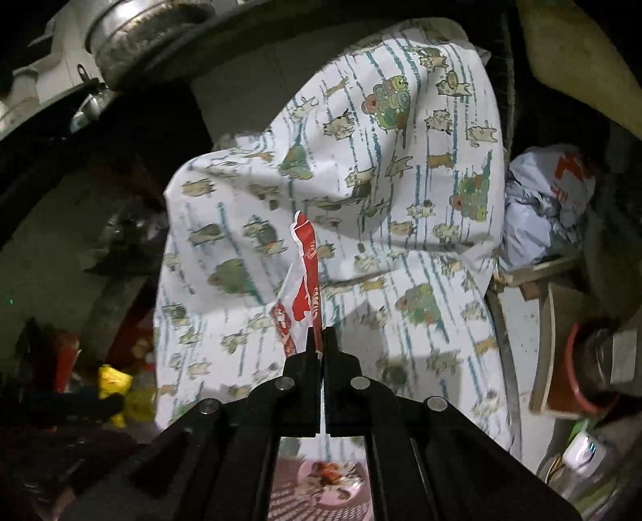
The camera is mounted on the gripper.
Which is closer to the camera if you compare point x=134, y=172 and point x=443, y=320?
Options: point x=443, y=320 | point x=134, y=172
point x=443, y=320
Which is closer to the camera if you compare point x=390, y=411 and point x=498, y=99?
Options: point x=390, y=411 | point x=498, y=99
point x=390, y=411
Which is closer to the camera if you compare point x=484, y=425 and point x=221, y=142?
Options: point x=221, y=142 | point x=484, y=425
point x=484, y=425
Work out how far point x=129, y=176 is from the camera's viewpoint.
Options: 196 centimeters | 111 centimeters | 36 centimeters | 63 centimeters
63 centimeters
